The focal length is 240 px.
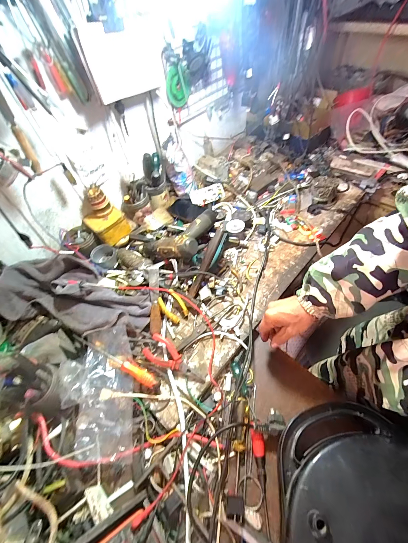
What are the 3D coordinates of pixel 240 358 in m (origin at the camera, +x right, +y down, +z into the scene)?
(0.086, 0.203, 0.540)

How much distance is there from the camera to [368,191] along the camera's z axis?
81.9 centimetres

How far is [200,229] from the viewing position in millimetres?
670

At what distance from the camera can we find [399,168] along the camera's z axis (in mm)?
872

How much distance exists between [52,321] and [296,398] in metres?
0.552

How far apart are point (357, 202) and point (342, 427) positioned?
71.0cm

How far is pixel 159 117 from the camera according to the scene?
0.797 metres

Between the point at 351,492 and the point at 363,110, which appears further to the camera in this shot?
the point at 363,110

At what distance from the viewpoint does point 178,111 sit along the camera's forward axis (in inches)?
32.55

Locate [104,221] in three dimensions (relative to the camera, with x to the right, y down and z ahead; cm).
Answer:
(-29.7, -14.8, 72.3)

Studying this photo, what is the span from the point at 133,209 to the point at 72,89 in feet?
1.044

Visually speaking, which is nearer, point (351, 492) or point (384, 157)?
point (351, 492)

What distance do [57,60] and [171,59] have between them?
0.345 metres

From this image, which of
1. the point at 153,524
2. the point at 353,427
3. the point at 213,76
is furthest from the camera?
the point at 213,76

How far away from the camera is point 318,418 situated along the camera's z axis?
42.5 cm

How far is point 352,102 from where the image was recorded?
103.0 centimetres

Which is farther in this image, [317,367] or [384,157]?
[384,157]

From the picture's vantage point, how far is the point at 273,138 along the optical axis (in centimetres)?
96.8

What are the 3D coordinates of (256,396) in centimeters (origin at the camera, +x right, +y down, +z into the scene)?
(11.4, 27.0, 49.9)

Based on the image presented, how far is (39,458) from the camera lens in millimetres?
425

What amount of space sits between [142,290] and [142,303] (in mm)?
40

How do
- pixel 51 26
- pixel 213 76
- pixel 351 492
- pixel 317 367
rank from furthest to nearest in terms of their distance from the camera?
pixel 213 76
pixel 317 367
pixel 51 26
pixel 351 492

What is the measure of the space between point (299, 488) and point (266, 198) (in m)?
0.760
